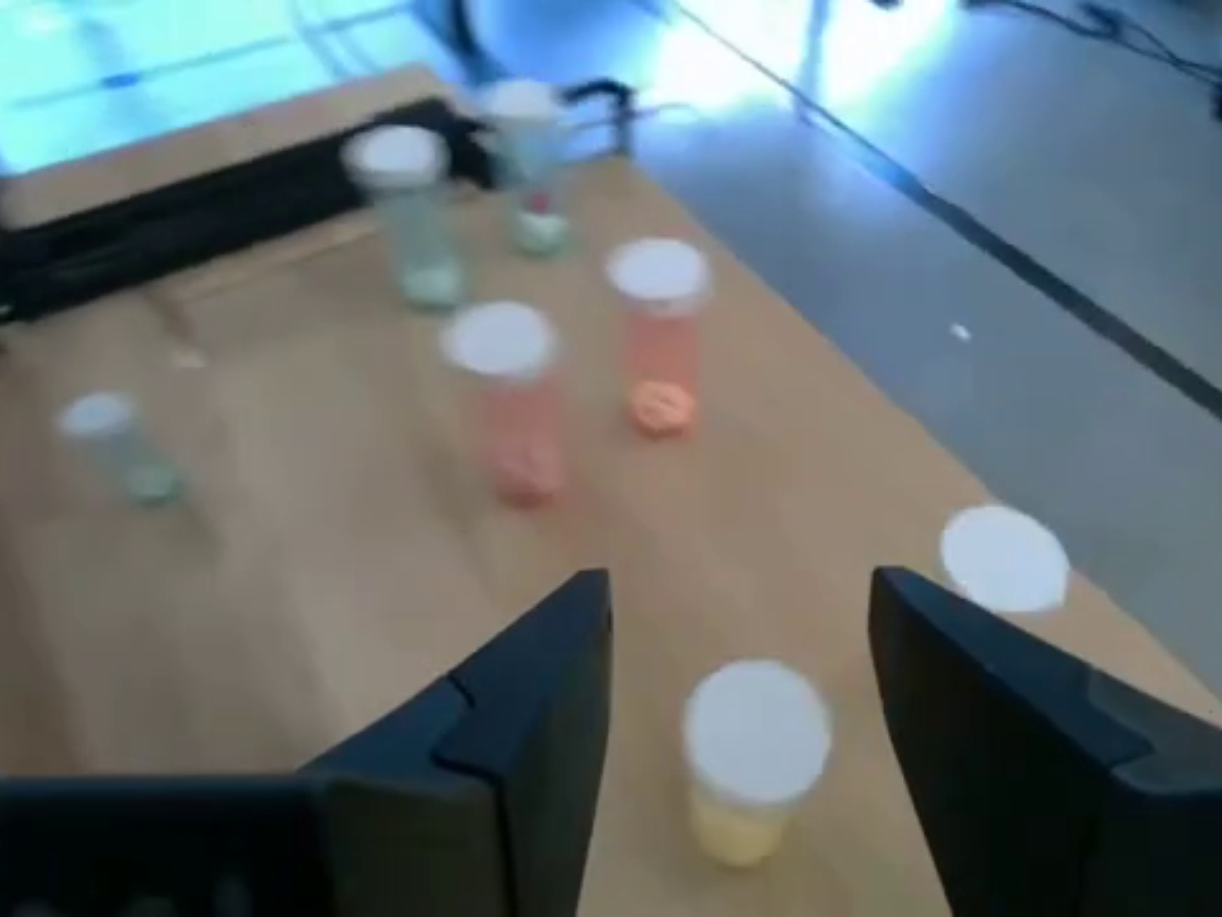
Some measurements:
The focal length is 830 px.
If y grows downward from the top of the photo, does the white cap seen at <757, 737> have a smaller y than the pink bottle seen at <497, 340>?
No

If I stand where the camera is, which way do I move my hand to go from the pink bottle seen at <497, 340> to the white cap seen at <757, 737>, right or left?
Right

